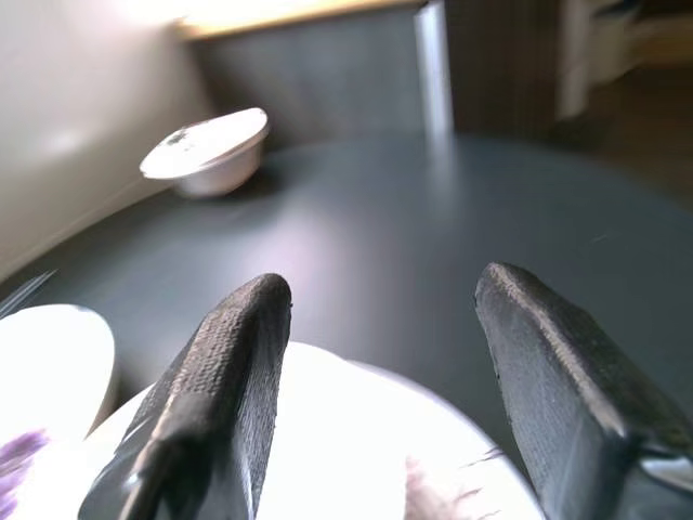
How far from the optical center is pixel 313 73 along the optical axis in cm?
53.1

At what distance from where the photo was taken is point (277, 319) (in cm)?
9.2

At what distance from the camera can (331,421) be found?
0.18 meters

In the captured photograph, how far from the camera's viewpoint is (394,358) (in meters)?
0.24

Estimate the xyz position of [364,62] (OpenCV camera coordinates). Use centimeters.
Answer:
(2.0, -21.5, 48.7)

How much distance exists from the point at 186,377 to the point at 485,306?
0.218 feet

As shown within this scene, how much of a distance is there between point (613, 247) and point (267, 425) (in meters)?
0.27

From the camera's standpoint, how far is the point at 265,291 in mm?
88

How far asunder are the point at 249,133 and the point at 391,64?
0.17 meters

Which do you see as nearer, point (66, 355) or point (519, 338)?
point (519, 338)

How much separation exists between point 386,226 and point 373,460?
0.739 ft

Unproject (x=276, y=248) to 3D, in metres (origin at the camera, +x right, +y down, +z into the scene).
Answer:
(-0.061, -0.006, 0.382)

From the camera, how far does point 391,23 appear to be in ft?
1.46

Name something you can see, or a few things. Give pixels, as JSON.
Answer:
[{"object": "small bowl", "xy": [207, 152]}]

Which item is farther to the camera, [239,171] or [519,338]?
[239,171]

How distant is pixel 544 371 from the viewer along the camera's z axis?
0.07 meters

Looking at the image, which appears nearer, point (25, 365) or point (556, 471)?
point (556, 471)

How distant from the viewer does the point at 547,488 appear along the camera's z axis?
0.234 ft
